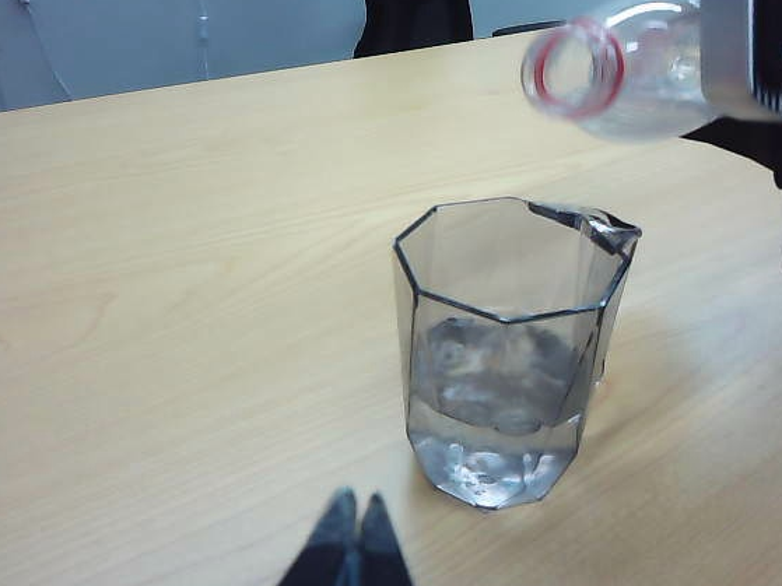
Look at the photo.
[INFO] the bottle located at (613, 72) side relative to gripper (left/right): right
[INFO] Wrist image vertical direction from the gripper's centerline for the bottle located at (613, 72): up
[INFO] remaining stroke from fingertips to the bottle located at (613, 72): 16.5 cm
